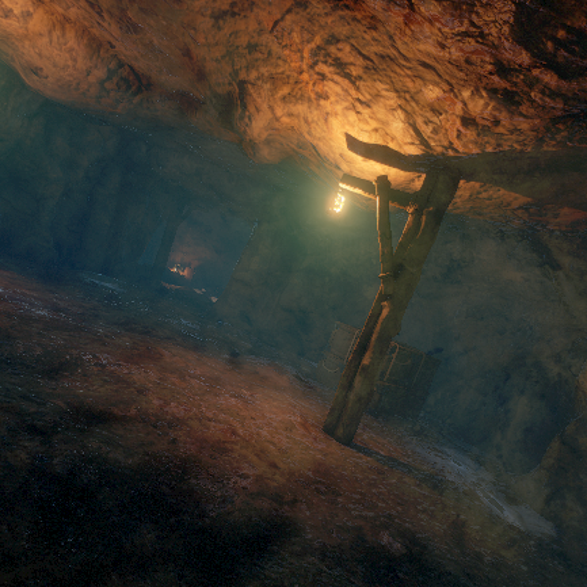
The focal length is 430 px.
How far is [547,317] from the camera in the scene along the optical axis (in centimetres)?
1087

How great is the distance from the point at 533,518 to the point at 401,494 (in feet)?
9.16

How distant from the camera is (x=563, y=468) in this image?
7.52 m

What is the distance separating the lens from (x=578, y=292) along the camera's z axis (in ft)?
32.0

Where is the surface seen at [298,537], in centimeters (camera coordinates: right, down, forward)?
(4, 231, 389)

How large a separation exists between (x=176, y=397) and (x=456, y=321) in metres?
9.91

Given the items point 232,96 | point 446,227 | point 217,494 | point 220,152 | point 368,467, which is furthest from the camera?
point 220,152

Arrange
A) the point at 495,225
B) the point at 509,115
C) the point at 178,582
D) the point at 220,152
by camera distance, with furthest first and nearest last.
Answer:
the point at 220,152
the point at 495,225
the point at 509,115
the point at 178,582

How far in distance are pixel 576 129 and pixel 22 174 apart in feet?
49.2

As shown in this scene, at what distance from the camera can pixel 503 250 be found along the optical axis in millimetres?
11801

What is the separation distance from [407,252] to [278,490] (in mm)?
4311

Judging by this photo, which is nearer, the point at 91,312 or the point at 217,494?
the point at 217,494

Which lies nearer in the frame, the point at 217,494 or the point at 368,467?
the point at 217,494

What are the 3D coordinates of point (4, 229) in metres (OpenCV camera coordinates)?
(-9.30, -2.00, 13.46)

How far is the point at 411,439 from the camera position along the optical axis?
30.0ft

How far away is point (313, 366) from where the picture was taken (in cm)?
1361

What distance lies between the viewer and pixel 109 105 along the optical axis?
10.5 metres

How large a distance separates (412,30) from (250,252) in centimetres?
1177

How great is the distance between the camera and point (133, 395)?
18.6 feet

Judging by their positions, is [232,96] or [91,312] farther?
[91,312]

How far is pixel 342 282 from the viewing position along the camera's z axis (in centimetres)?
1638

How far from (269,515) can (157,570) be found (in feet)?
4.86

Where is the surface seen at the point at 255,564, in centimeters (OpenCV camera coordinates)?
(-31, 217, 325)
